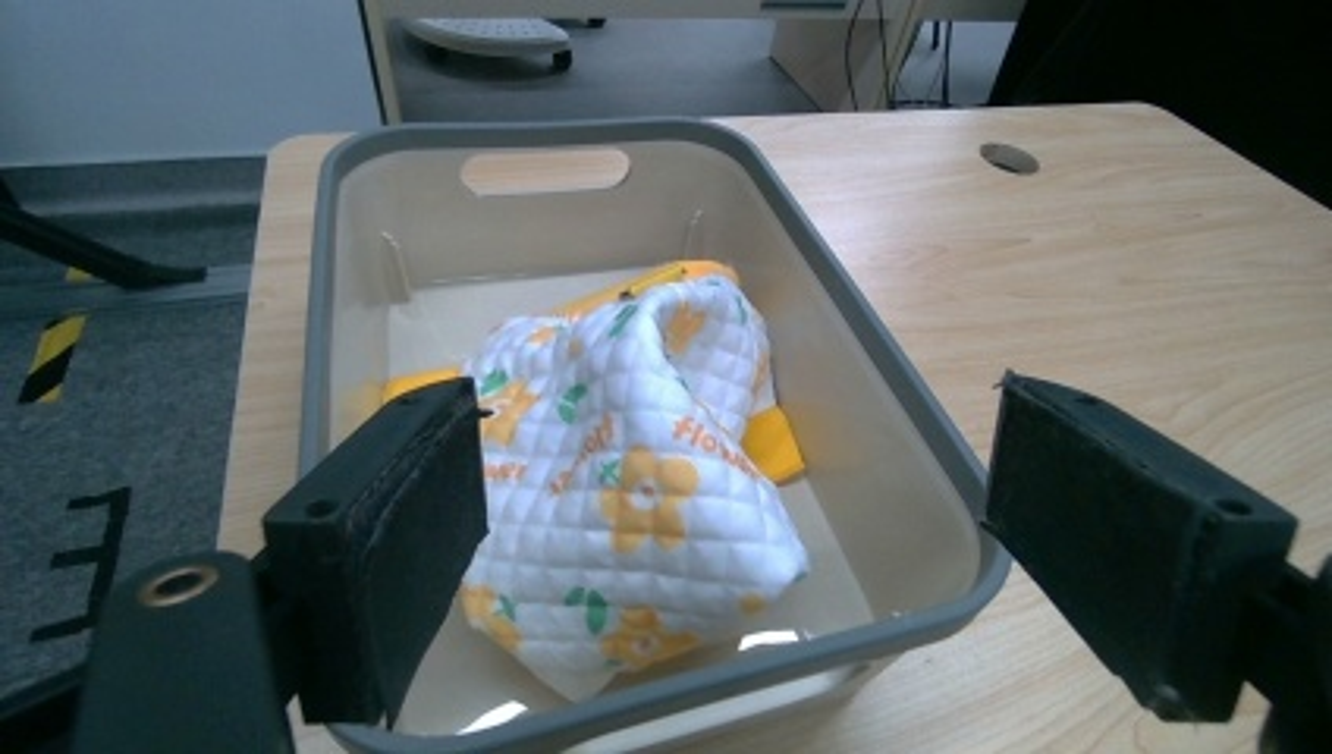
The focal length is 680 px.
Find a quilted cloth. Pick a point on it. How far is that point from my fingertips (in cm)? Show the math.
Where the fingertips would meet: at (728, 416), depth ≈ 11.2 cm
Quilted cloth: at (639, 548), depth ≈ 18.9 cm
Ahead = object depth − fingertip depth = 18.9 − 11.2 = 7.7 cm
Right of the fingertips ≈ -1.7 cm
Down from the fingertips ≈ 4.1 cm
Total distance = √(ahead² + right² + down²) = √(7.7² + (-1.7)² + 4.1²) = 8.9 cm
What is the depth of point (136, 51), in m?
1.15
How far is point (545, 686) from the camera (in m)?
0.23
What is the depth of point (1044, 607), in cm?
27.7
